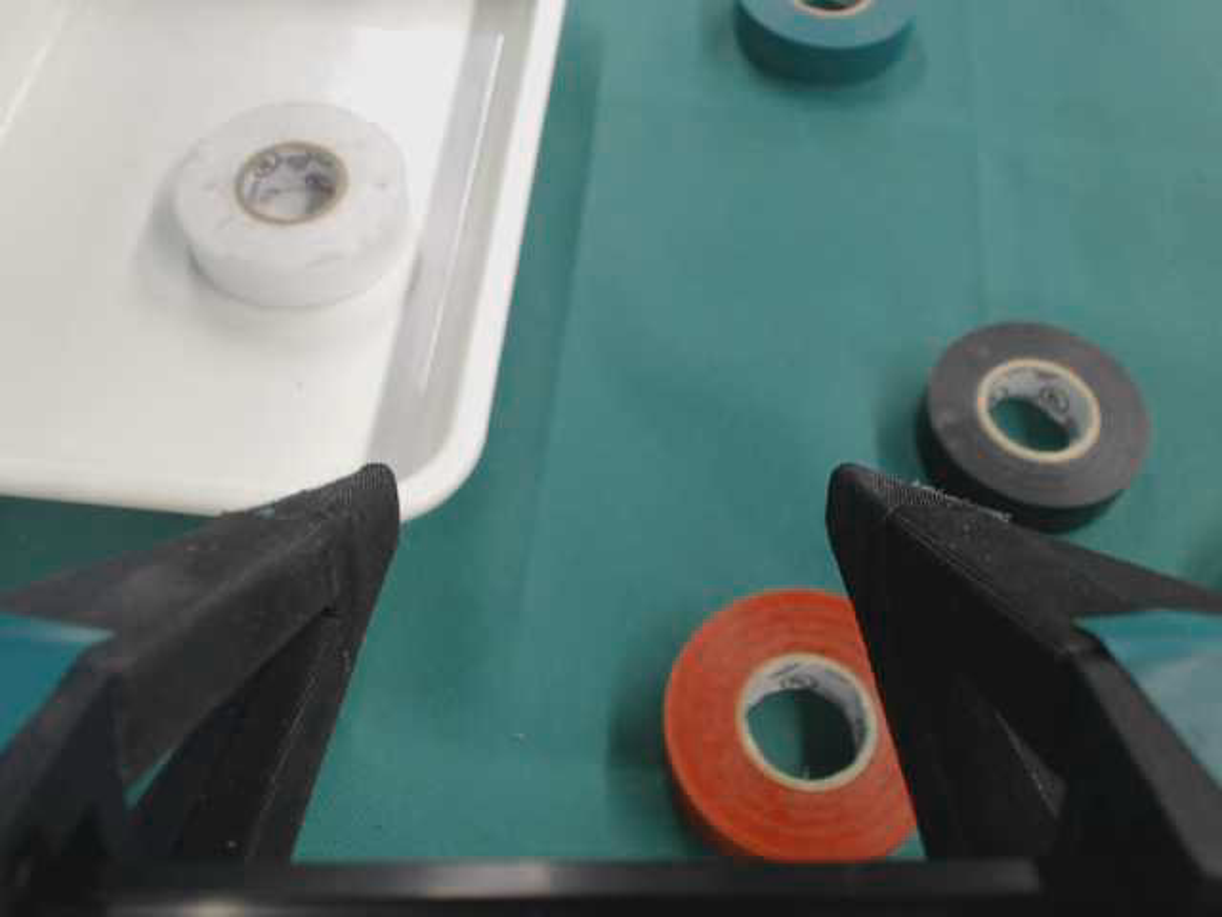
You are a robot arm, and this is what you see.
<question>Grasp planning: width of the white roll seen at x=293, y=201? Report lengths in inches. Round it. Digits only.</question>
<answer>3</answer>
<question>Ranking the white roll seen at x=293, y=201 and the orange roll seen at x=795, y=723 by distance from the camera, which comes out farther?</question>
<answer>white roll</answer>
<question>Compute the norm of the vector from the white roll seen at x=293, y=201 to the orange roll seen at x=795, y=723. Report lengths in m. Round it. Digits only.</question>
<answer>0.24</answer>
